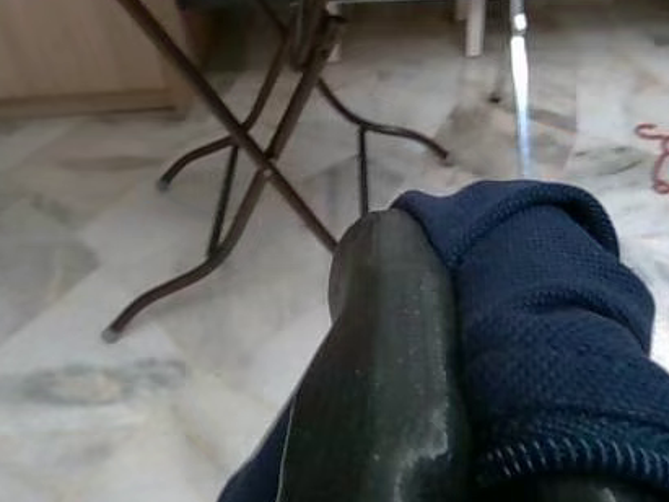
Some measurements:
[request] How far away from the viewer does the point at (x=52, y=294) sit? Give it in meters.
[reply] about 1.236 m
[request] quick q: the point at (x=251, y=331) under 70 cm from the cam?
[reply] no
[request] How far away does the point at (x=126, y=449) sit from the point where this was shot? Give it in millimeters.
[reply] about 993 mm
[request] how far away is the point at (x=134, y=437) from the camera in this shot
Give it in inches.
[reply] about 39.5 in
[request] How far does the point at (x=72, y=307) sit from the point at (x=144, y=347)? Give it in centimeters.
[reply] about 17.9 cm
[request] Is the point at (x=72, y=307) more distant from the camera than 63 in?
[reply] no
